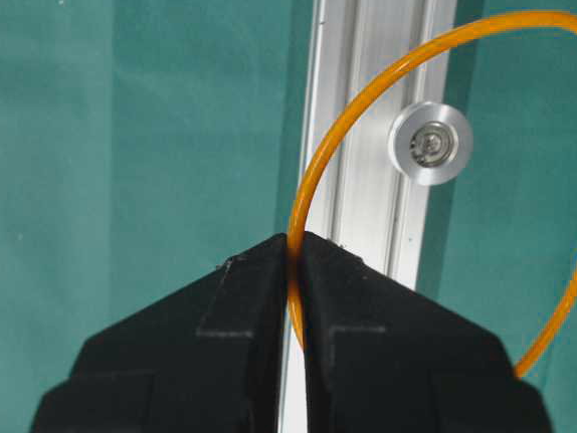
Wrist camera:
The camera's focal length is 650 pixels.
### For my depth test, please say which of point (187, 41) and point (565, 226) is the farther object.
Point (565, 226), by depth.

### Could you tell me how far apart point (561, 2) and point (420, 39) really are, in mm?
Approximately 79 millimeters.

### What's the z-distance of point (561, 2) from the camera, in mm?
The depth is 310 millimeters.

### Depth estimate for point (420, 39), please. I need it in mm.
Point (420, 39) sits about 287 millimeters away.

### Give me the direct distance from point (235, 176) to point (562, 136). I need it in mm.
approx 167 millimeters

